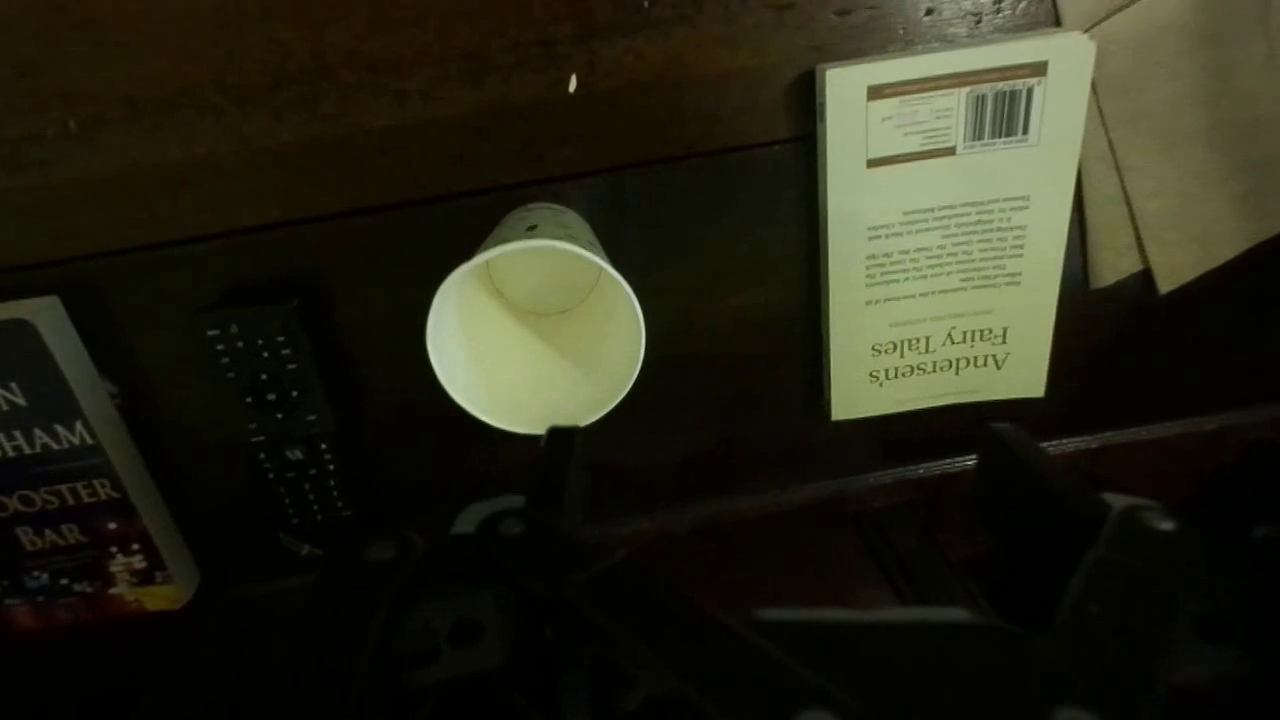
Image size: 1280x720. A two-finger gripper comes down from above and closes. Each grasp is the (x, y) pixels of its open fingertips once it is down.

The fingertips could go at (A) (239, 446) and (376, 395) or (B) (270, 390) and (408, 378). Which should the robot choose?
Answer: A

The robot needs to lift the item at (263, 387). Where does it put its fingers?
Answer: [[226, 422], [387, 420]]

